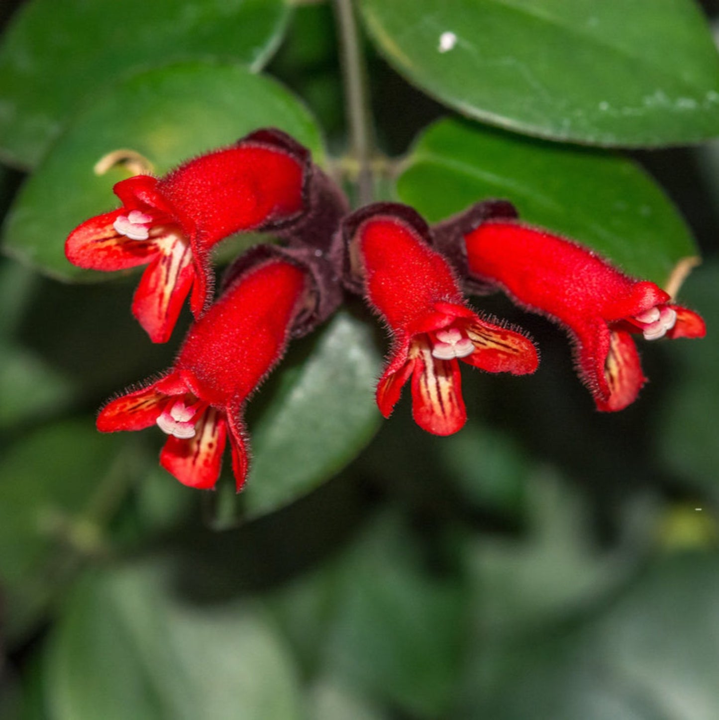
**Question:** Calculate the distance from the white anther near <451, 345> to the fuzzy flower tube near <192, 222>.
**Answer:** about 5 centimetres

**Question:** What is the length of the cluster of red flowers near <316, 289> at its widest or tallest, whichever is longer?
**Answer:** about 11 centimetres

